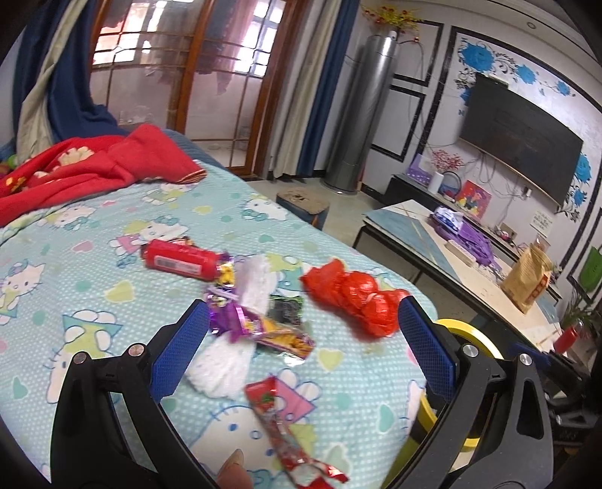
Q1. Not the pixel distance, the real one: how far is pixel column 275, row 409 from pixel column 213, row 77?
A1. Just about 199.0cm.

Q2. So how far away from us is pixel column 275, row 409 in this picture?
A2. About 13.6cm from the camera.

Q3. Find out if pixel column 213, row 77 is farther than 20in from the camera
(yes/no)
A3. Yes.

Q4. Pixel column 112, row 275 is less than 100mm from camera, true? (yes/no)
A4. No.

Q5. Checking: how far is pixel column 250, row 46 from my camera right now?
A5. About 139.7cm.

